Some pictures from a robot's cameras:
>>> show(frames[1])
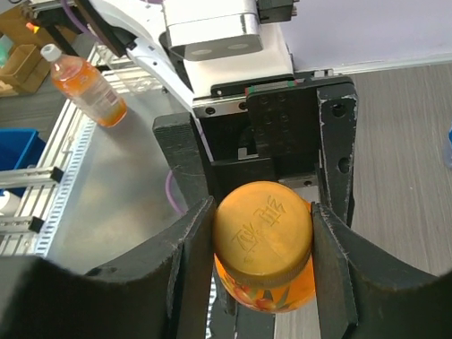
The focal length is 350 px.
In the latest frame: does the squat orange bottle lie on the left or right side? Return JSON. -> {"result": "left"}
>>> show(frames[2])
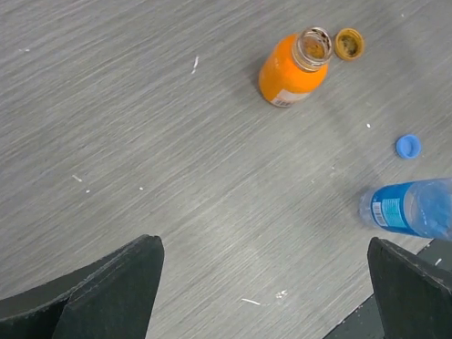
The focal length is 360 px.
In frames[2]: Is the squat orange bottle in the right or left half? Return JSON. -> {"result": "right"}
